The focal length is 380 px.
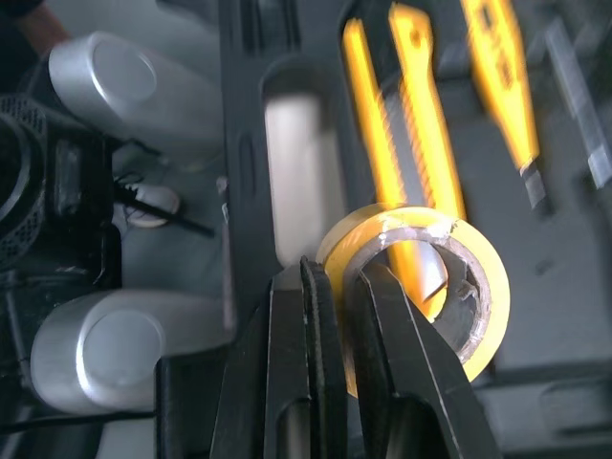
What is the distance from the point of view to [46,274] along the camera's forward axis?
10.58 inches

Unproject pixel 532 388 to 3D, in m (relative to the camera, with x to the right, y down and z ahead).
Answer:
(0.074, 0.052, 0.121)

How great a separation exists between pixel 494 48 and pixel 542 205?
2.61 inches

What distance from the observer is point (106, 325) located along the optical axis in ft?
0.858

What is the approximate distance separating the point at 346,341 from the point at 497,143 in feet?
0.333

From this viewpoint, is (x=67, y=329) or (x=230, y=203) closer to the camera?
(x=230, y=203)

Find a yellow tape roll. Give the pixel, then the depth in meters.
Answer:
(484, 316), 0.086 meters

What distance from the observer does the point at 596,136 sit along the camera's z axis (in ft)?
0.445

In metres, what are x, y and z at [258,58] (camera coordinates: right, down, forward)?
(-0.019, -0.068, 0.148)

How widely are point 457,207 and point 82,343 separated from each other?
0.250 meters

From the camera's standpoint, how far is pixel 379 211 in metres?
0.087

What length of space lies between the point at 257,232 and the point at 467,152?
83mm

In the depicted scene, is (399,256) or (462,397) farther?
(399,256)

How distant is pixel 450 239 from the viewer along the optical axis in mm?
83

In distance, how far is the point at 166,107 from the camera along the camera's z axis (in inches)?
13.65

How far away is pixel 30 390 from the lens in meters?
0.261

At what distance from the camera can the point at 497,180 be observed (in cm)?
13.5

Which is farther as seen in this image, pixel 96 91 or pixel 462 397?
pixel 96 91
